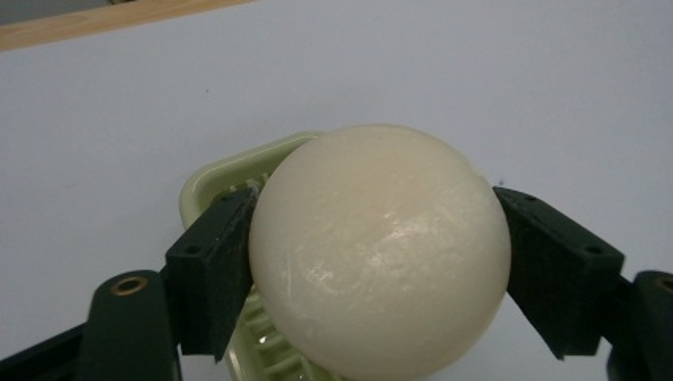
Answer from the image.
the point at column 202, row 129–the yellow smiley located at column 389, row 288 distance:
yellow smiley not visible
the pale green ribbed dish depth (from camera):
16.3cm
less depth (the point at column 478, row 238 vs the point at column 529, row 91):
the point at column 478, row 238
